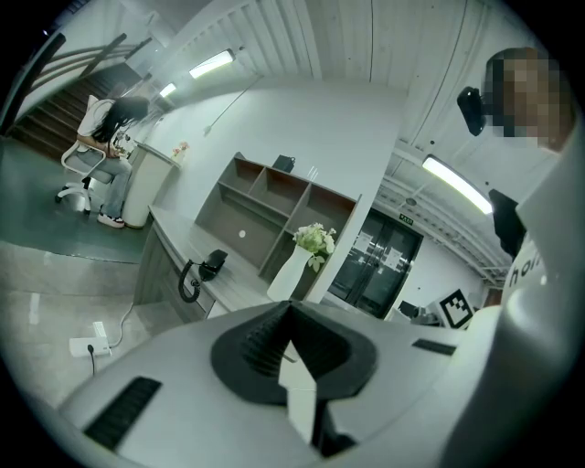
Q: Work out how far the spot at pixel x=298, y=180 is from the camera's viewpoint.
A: 0.722 meters
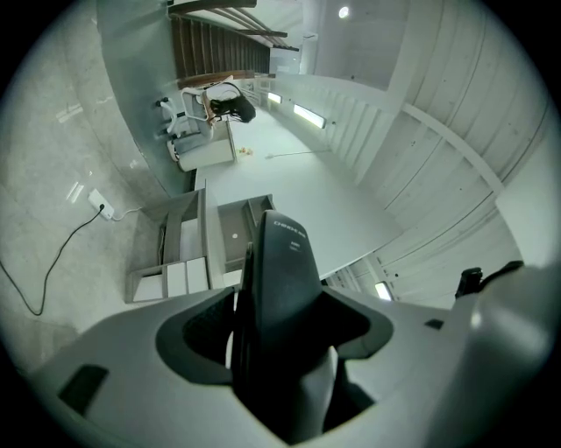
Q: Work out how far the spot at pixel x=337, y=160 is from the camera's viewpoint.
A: 2.198 meters
